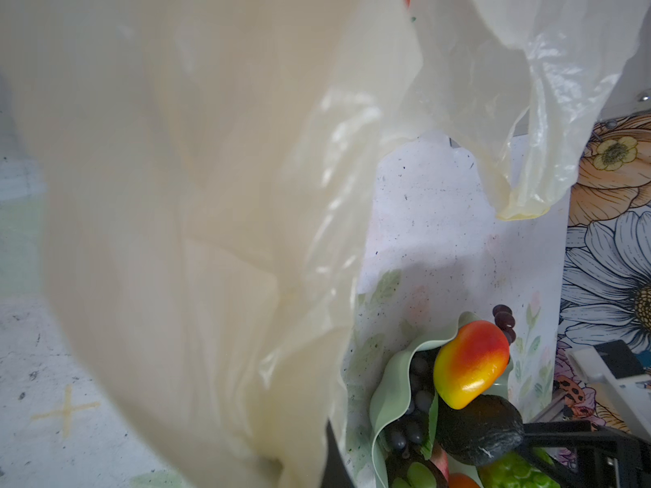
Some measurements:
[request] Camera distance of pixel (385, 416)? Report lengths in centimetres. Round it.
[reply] It's roughly 26 centimetres from the lens.
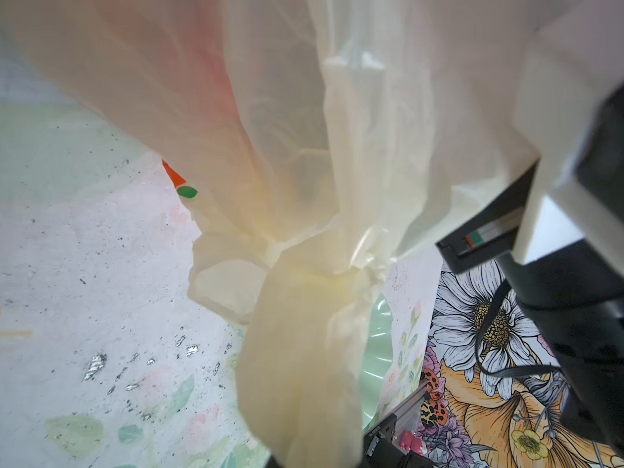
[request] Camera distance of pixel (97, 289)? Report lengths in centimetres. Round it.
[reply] It's roughly 19 centimetres from the lens.
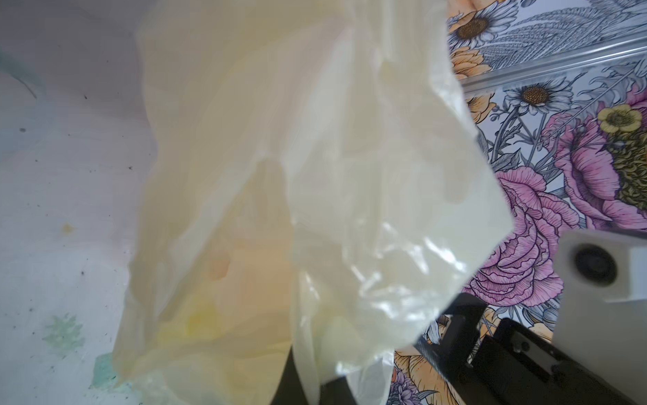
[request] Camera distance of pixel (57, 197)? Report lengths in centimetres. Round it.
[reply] It's roughly 19 centimetres from the lens.
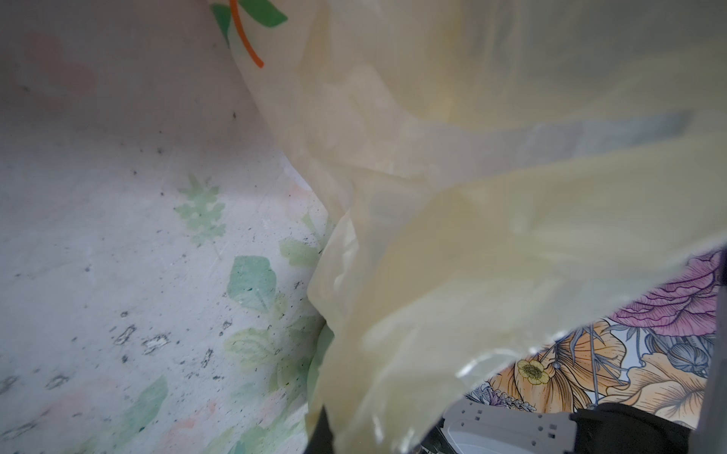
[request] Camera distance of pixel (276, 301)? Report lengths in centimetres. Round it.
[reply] It's roughly 19 centimetres from the lens.
